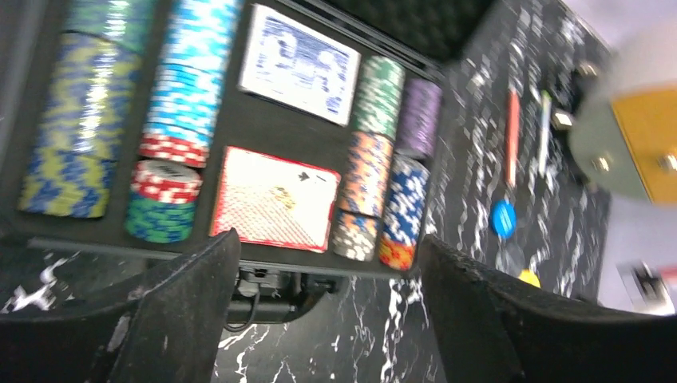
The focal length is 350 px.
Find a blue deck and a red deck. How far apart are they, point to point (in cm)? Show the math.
Blue deck: at (299, 65), depth ≈ 26.5 cm
Red deck: at (275, 200), depth ≈ 25.7 cm
Offset across the image ≈ 10.6 cm
Depth offset = 26.5 − 25.7 = 0.8 cm
Straight-line distance = √(offset across the image² + depth offset²) = √(10.6² + 0.8²) = 10.6 cm
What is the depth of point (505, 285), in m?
0.085
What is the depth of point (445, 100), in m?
0.434
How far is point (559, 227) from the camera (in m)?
0.585
